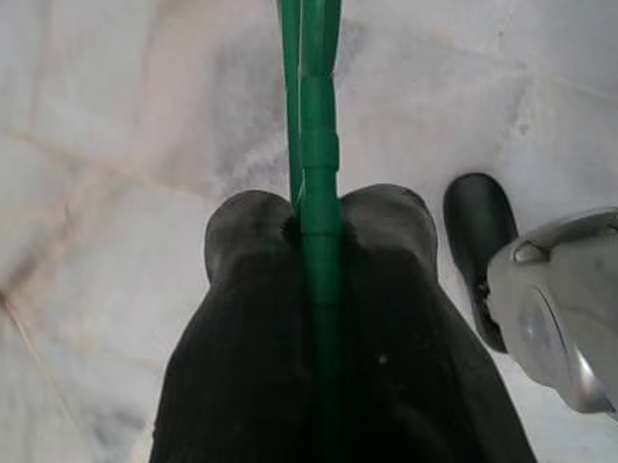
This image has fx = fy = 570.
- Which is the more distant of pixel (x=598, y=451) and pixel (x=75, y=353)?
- Pixel (x=75, y=353)
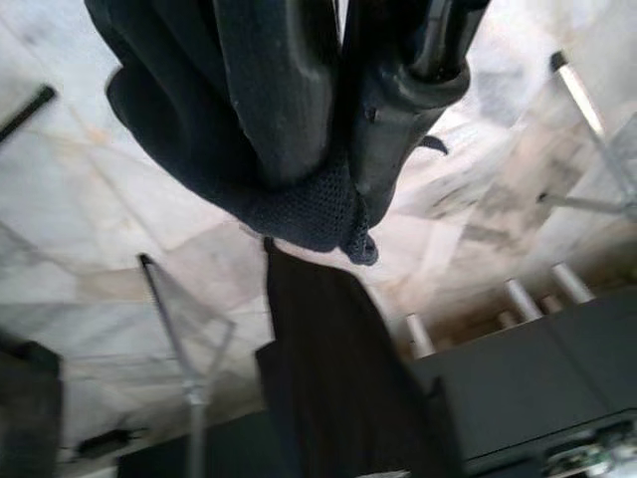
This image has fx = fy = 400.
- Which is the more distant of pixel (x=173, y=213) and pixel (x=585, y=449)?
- Pixel (x=585, y=449)
